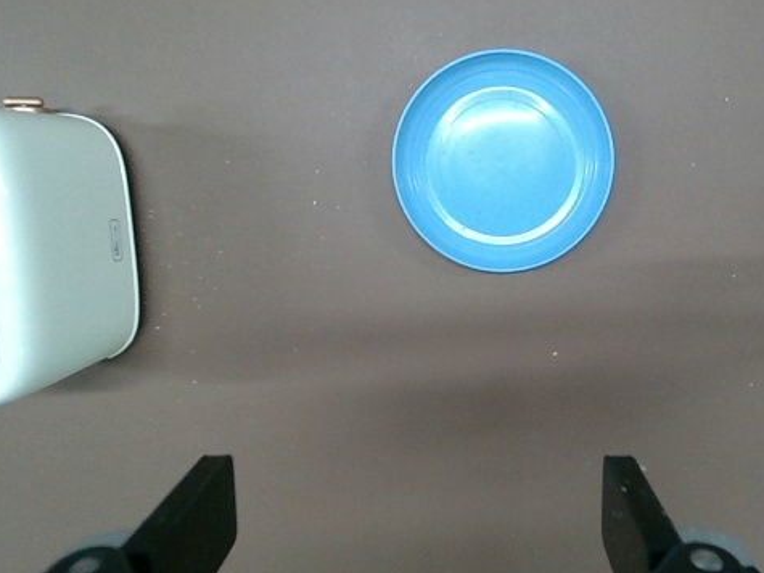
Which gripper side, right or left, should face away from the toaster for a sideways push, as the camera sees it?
Right.
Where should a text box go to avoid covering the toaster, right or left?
Right.
